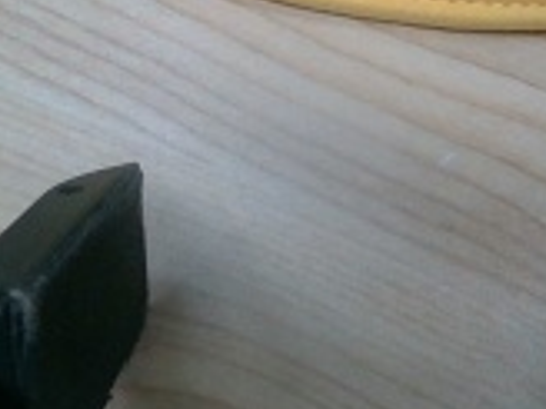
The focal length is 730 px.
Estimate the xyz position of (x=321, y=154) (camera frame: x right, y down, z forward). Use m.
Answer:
(0.008, -0.008, 0.116)

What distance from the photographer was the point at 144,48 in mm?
128

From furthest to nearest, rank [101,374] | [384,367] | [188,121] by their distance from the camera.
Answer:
[188,121]
[384,367]
[101,374]

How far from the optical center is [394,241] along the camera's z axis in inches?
4.27

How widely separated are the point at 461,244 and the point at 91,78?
0.224 ft

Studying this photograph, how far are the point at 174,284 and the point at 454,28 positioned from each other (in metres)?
0.07

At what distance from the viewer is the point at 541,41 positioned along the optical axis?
4.85 inches

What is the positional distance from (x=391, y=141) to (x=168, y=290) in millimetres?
42

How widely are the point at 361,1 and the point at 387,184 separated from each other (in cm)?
3.5

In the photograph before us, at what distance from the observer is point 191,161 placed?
0.12 m

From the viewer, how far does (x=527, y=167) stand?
112 mm

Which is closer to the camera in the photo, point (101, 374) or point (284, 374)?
point (101, 374)

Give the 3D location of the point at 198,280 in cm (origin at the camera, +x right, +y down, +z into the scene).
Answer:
(-1.1, 1.1, 10.8)

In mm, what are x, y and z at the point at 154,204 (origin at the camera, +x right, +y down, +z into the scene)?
(-18, 0, 114)

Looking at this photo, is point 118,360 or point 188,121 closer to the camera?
point 118,360

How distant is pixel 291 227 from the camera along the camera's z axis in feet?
0.36

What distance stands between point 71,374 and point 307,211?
0.161 ft

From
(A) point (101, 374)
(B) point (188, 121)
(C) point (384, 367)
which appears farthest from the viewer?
(B) point (188, 121)

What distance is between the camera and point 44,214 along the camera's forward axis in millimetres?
80

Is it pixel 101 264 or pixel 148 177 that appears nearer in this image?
pixel 101 264

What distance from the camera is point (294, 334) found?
0.339 feet

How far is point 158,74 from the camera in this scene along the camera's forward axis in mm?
126
